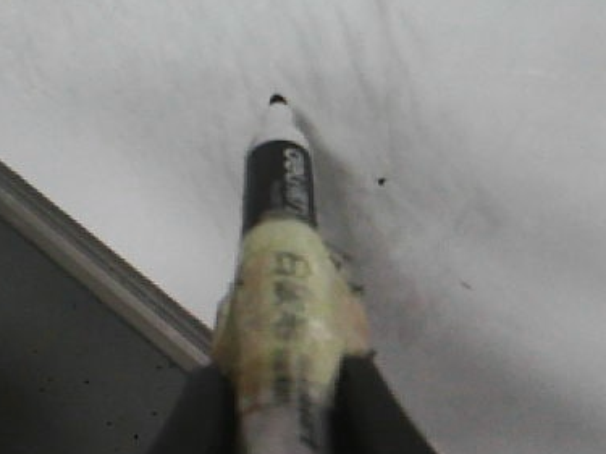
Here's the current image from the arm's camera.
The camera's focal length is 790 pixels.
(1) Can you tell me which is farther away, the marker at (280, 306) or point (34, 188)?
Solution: Point (34, 188), it's more distant.
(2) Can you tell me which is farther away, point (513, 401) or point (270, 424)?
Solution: Point (513, 401), it's more distant.
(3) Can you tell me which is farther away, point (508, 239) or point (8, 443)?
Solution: Point (8, 443), it's more distant.
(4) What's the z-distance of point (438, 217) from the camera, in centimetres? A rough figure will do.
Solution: Maybe 19 centimeters.
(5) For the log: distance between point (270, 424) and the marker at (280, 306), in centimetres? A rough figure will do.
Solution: About 2 centimeters.
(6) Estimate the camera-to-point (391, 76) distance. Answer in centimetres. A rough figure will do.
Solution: 18 centimeters from the camera.
